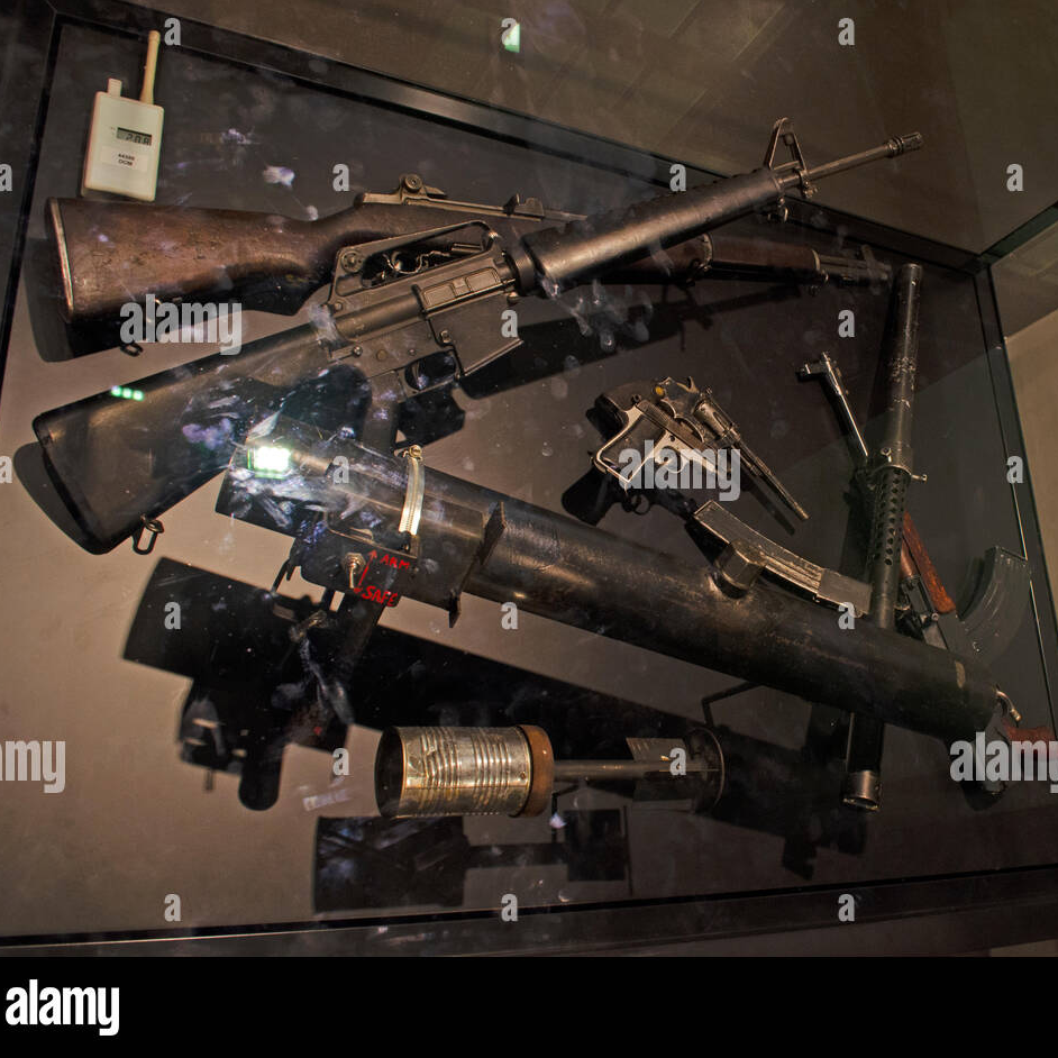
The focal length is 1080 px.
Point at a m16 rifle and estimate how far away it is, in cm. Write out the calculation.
Position in the image: (371, 339)
Opposite edges: (56, 477), (918, 135)
Apparent span = √((918 - 56)² + (477 - 135)²) = 927 px
Actual span ≈ 96.0 cm
Depth = focal length · actual span / apparent span = 1080 · 96.0 / 927 = 111.8 cm
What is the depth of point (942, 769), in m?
1.467
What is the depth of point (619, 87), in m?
1.400
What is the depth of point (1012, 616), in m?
1.625
